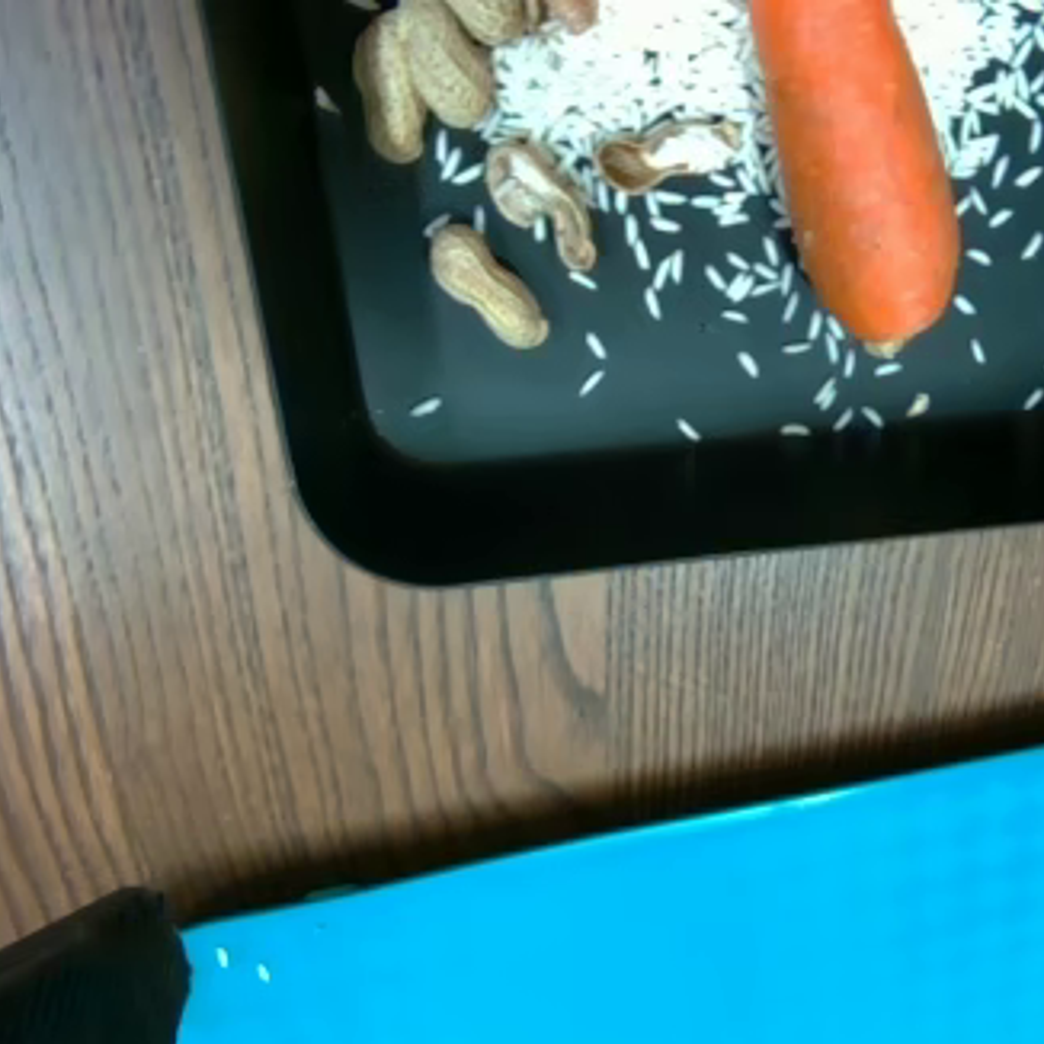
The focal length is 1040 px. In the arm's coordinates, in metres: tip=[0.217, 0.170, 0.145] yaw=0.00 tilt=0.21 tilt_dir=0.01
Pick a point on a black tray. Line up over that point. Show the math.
Black tray: at (536, 485)
Spot straight below the gripper: (532, 436)
Error right in the image ≈ 0.000 m
Error up in the image ≈ -0.009 m
Image right, in the arm's axes = (cos(yaw), sin(yaw)) = (cos(0.00), sin(0.00)) = (1.000, 0.000)
Image up, in the arm's axes = (-sin(yaw), cos(yaw)) = (0.000, 1.000)
Move = error right · image right + error up · image up = 0.000 · (1.000, 0.000) + (-0.009) · (0.000, 1.000) = (0.000, -0.009) m
Goal = tip + move = (0.217, 0.170) + (0.000, -0.009) = (0.217, 0.161) m
Distance to move = √(0.000² + (-0.009)²) = 0.009 m
Already lined up (within 0.02 m)? 0.009 < 0.02, so yes
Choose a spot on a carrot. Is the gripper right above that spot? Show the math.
Carrot: at (856, 139)
Spot straight below the gripper: (532, 436)
Error right in the image ≈ 0.059 m
Error up in the image ≈ 0.062 m
Image right, in the arm's axes = (cos(yaw), sin(yaw)) = (cos(0.00), sin(0.00)) = (1.000, 0.000)
Image up, in the arm's axes = (-sin(yaw), cos(yaw)) = (0.000, 1.000)
Move = error right · image right + error up · image up = 0.059 · (1.000, 0.000) + 0.062 · (0.000, 1.000) = (0.059, 0.062) m
Goal = tip + move = (0.217, 0.170) + (0.059, 0.062) = (0.276, 0.232) m
Distance to move = √(0.059² + 0.062²) = 0.086 m
Lined up (within 0.02 m)? 0.086 ≥ 0.02, so no
